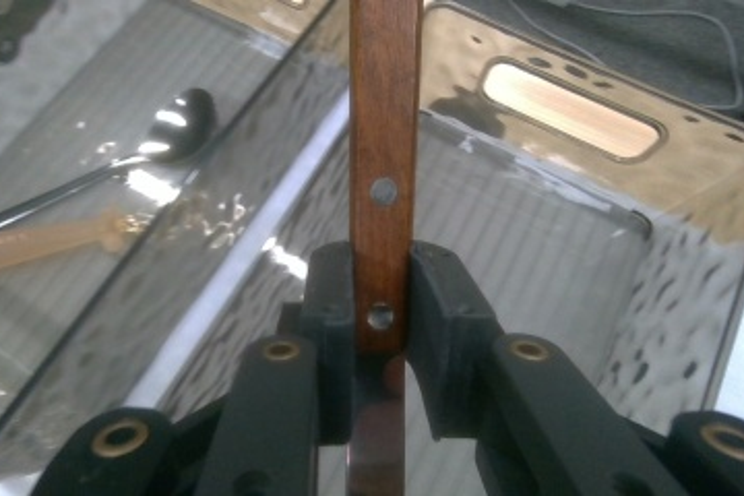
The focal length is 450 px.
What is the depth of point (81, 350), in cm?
16.0
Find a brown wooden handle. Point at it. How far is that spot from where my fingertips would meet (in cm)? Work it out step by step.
Where the fingertips would meet: pixel (376, 274), depth ≈ 11.2 cm
Brown wooden handle: pixel (379, 156), depth ≈ 8.1 cm
Forward = object depth - fingertip depth = 8.1 - 11.2 = -3.1 cm
Right of the fingertips ≈ -0.2 cm
Down from the fingertips ≈ -2.3 cm
Total distance = √(forward² + right² + down²) = √((-3.1)² + (-0.2)² + (-2.3)²) = 3.9 cm
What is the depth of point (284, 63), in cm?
18.5
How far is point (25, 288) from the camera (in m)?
0.231
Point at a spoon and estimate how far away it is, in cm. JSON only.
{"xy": [184, 122], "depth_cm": 23.3}
